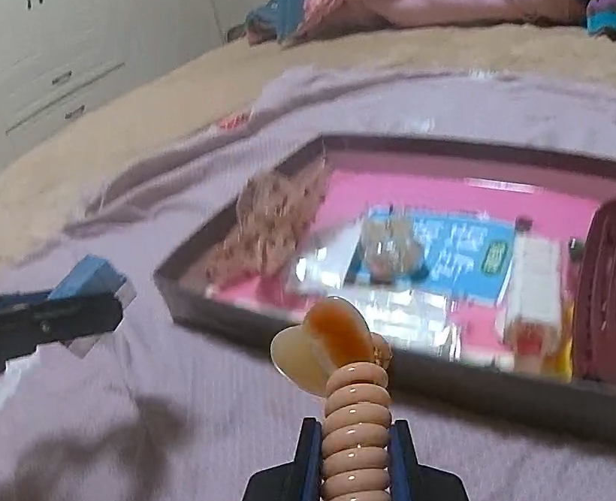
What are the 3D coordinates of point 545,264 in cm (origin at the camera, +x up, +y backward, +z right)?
(-0.4, -21.2, 11.9)

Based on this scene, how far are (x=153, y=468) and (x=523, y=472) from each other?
181 millimetres

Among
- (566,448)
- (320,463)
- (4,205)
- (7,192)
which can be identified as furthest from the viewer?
(7,192)

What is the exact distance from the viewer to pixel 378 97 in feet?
1.915

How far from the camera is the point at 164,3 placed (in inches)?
94.22

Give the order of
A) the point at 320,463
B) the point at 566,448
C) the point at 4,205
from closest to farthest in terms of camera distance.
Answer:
the point at 320,463 < the point at 566,448 < the point at 4,205

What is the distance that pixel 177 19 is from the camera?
251.2 centimetres

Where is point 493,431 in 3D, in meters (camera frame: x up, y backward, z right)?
(-0.079, -0.181, 0.082)

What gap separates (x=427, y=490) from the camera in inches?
3.15

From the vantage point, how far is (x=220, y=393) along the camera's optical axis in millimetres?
241

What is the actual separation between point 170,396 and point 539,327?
0.654 feet

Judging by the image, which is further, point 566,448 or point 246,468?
point 246,468

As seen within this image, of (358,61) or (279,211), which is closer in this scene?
(279,211)

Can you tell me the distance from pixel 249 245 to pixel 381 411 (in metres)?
0.223

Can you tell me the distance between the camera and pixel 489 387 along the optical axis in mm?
178

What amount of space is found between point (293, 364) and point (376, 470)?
4.6 cm

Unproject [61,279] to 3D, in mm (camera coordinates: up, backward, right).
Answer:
(-21, -411, -245)

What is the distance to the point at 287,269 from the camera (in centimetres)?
30.7

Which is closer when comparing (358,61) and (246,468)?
(246,468)

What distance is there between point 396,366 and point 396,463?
4.36 inches

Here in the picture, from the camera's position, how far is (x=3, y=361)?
0.134 metres

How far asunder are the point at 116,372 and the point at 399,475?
23.9 centimetres

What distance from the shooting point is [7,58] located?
5.688ft
